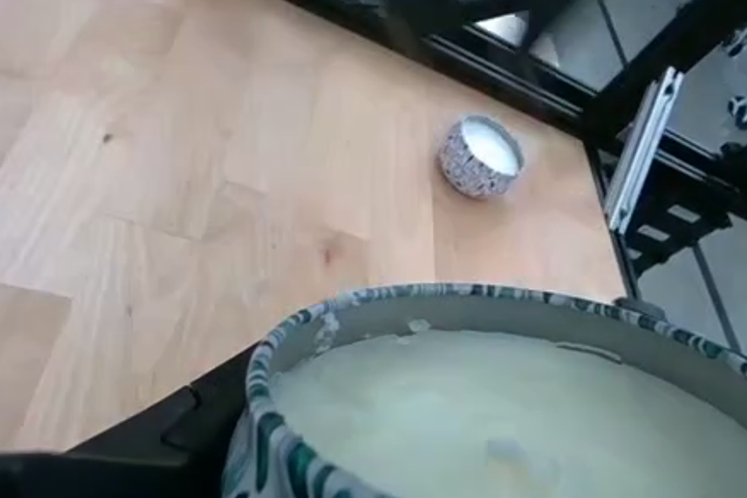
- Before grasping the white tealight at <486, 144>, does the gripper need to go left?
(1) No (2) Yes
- 1
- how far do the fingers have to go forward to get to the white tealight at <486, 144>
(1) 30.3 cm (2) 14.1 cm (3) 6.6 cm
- 1
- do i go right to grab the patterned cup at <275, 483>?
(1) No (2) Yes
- 1
